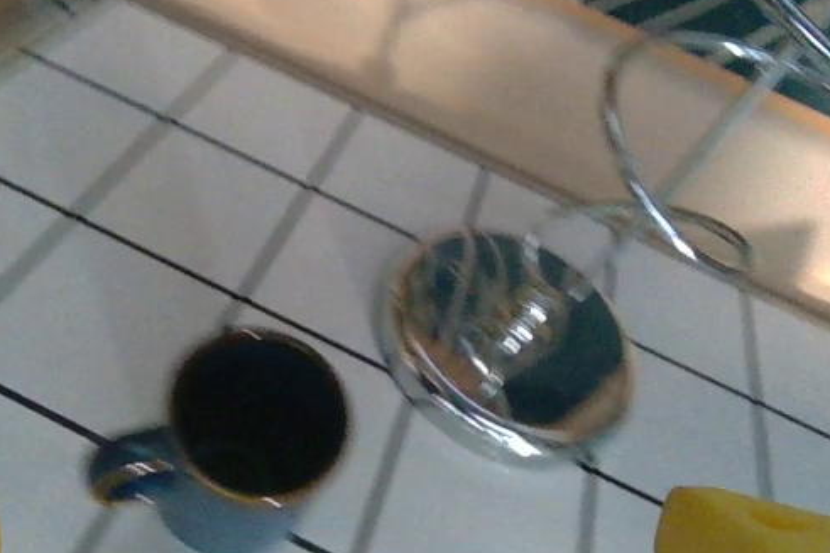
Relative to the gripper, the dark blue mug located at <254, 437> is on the left.
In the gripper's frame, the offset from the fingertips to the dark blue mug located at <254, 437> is 28 mm left, 112 mm down and 151 mm forward.
